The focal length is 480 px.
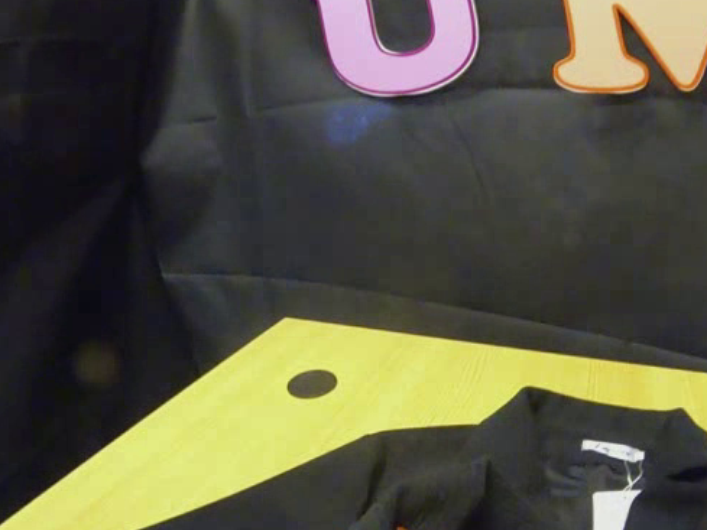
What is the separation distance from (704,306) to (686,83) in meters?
0.332

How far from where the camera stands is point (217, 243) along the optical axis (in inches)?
38.54

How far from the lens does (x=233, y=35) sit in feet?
2.655

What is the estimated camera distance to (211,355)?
42.52 inches

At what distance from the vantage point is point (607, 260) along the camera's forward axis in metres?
0.576

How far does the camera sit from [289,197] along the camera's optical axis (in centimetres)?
85.2

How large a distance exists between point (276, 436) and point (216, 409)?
0.329 feet

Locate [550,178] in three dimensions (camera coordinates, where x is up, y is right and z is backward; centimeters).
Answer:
(14.3, 25.7, -59.7)

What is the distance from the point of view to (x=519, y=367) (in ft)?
1.624

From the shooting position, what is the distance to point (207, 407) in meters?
0.482

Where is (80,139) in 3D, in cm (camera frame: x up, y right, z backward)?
(30.0, -50.5, -77.1)

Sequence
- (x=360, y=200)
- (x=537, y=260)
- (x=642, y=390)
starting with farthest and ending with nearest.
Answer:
(x=360, y=200)
(x=537, y=260)
(x=642, y=390)

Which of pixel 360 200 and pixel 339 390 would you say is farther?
pixel 360 200

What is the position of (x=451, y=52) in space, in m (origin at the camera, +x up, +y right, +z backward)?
(0.355, 0.132, -0.617)

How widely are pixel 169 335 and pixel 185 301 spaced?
97mm

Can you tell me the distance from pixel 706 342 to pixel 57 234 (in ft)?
3.463

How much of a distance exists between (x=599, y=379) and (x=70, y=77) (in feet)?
3.272

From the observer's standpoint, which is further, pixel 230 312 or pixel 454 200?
pixel 230 312

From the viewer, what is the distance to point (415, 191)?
0.716 metres

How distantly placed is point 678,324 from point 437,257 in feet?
1.220

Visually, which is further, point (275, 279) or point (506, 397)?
point (275, 279)

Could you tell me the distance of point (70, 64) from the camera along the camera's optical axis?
704mm

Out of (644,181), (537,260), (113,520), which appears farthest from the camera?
(537,260)
